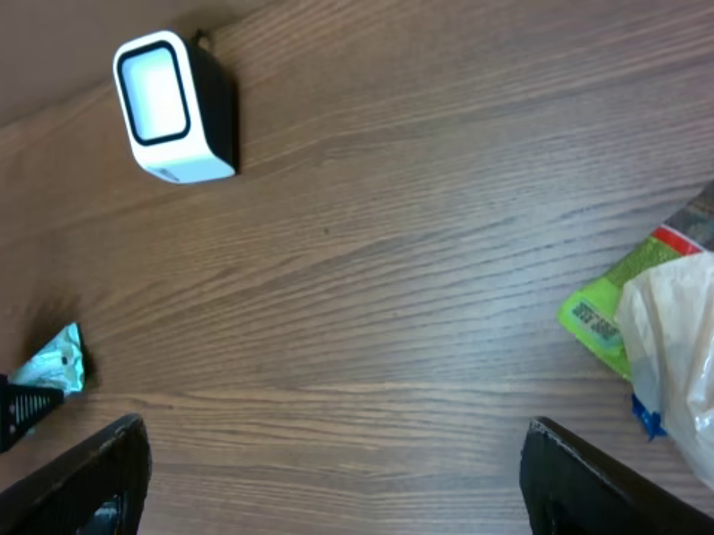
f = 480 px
depth reading for the point at (75, 511) (cm):
6.9
additional distance the point at (150, 64) beyond the point at (656, 210) (cm):
8.3
the point at (89, 97)-the point at (516, 471) closer to camera:
point at (516, 471)
